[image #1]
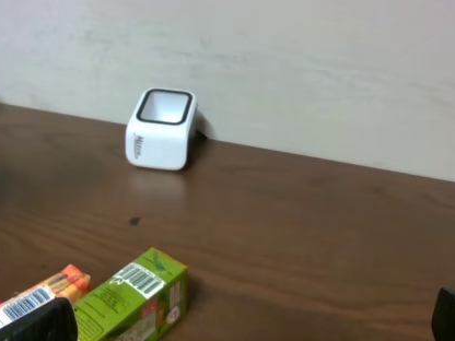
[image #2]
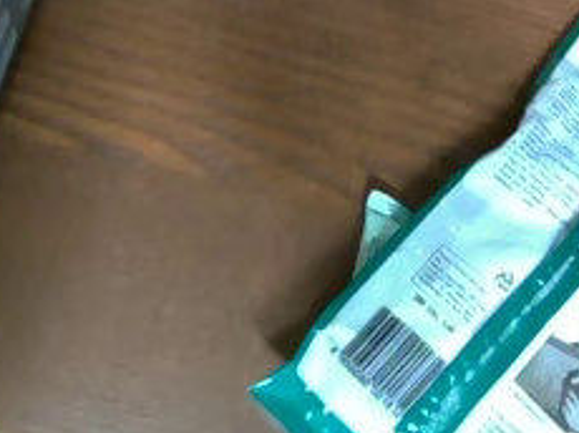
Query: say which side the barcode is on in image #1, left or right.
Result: left
